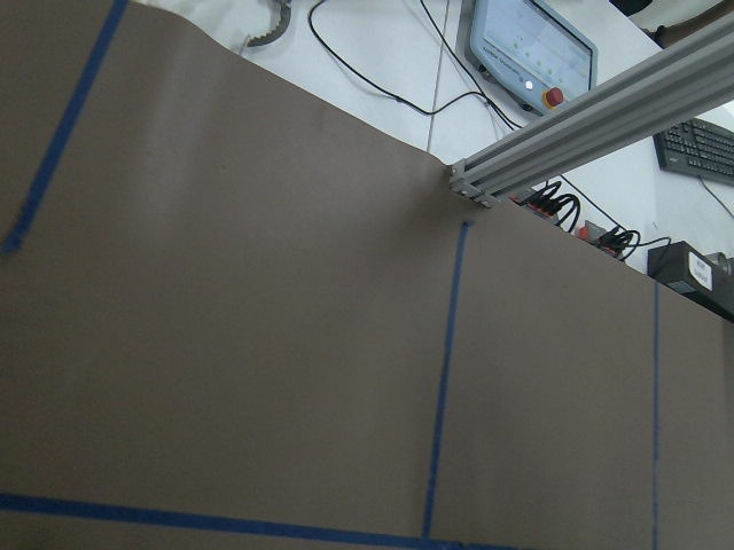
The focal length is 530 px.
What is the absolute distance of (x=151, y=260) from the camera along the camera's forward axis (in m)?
0.415

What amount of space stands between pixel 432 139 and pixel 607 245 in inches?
13.34

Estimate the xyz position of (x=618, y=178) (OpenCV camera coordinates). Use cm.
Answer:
(47.5, -18.9, 100.9)

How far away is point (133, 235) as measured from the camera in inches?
16.17

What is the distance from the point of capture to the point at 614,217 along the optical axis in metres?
0.971

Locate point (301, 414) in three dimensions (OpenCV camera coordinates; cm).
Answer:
(-5.7, 11.7, 45.7)

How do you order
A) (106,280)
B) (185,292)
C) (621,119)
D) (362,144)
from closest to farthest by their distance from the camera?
(106,280)
(185,292)
(621,119)
(362,144)

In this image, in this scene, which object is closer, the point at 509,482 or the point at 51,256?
the point at 51,256

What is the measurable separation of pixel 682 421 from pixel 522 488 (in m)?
0.368

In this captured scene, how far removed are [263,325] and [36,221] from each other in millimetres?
184

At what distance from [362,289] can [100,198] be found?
0.240 m

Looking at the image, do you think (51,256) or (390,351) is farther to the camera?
(390,351)

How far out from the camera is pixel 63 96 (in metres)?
0.403

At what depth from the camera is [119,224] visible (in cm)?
40.7

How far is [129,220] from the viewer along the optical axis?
41.1 centimetres

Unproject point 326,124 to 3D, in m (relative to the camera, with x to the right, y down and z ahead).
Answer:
(-0.041, -0.154, 0.535)

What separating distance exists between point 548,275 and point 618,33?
757mm

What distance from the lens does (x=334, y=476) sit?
46.2cm

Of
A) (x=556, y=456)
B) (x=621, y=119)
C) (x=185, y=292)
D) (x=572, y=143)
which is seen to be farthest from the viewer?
(x=556, y=456)

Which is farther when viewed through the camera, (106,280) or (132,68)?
(132,68)

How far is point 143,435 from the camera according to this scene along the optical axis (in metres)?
0.386

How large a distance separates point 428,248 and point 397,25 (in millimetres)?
393

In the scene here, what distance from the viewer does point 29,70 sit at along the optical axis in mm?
394
